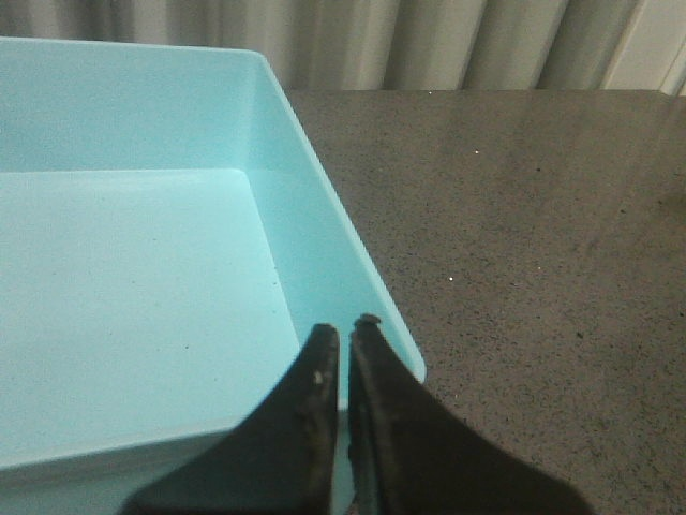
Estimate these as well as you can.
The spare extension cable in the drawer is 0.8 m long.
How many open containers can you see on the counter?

There is one open container.

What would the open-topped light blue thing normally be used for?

It is normally used for holding or storing things.

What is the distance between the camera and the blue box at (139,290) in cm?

31.8 centimetres

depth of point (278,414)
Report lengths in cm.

7.4 centimetres

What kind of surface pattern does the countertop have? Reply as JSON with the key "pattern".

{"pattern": "speckled"}

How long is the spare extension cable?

0.8 m

